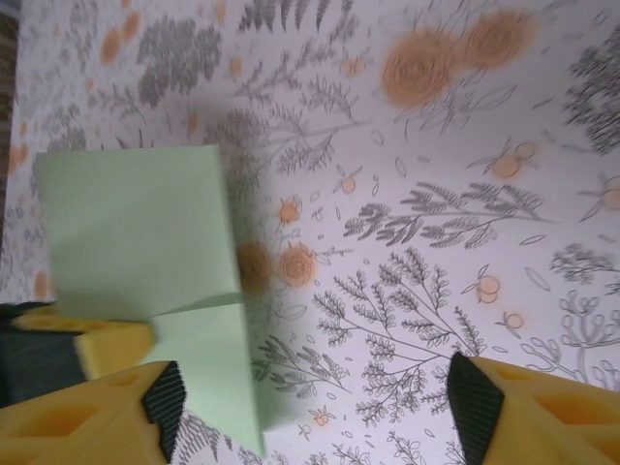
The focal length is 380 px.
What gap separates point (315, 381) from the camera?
0.795 feet

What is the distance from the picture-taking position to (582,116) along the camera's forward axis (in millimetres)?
173

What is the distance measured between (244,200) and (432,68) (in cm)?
15.7

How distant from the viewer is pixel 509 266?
0.609 feet

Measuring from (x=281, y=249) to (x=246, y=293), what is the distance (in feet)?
0.15

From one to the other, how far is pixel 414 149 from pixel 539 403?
0.17 m

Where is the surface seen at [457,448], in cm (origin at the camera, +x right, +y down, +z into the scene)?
(7.4, 11.1, 19.2)

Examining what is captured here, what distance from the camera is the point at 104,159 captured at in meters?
0.22

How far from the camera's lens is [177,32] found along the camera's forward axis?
351mm

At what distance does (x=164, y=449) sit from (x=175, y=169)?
6.67 inches

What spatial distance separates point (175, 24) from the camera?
1.160 ft

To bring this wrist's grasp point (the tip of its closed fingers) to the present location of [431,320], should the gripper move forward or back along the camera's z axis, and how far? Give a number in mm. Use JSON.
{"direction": "forward", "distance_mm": 111}

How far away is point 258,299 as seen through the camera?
27.4 cm

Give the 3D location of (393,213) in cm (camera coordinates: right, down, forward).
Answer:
(4.7, -1.1, 22.1)

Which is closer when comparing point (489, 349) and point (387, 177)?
point (489, 349)

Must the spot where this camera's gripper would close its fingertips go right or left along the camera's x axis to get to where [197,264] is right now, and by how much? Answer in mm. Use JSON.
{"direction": "left", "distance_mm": 69}

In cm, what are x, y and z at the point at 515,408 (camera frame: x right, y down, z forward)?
(3.6, 3.1, 6.6)

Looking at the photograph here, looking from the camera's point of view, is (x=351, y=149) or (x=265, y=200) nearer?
(x=351, y=149)

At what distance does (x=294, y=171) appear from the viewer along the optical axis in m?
0.26

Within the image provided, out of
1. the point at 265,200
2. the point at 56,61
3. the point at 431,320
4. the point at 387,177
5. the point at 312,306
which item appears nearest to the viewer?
the point at 431,320

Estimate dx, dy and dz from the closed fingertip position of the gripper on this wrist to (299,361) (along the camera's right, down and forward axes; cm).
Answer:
(-1.0, 5.0, 15.7)

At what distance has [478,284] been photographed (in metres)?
0.19

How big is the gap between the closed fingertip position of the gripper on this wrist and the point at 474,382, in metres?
0.04

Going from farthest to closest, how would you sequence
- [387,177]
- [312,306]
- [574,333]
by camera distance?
1. [312,306]
2. [387,177]
3. [574,333]

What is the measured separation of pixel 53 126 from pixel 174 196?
0.39m

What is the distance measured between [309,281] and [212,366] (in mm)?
79

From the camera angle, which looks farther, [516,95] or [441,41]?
[441,41]
